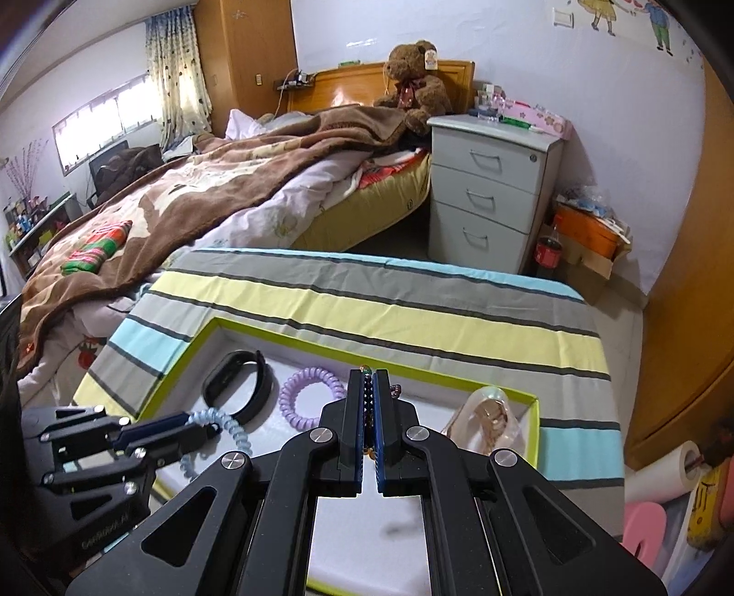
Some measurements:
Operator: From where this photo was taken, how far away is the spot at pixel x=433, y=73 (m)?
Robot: About 0.800 m
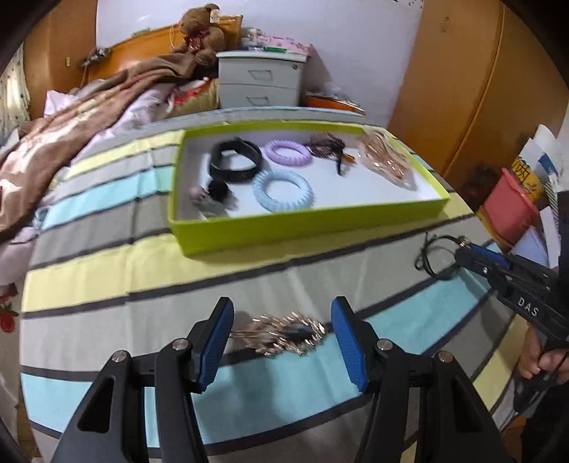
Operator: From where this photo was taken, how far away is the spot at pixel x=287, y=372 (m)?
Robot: About 0.109 m
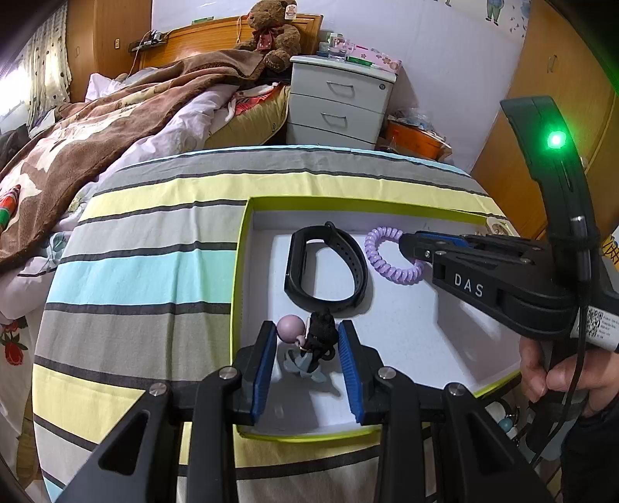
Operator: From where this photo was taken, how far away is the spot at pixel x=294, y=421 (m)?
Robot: About 0.108 m
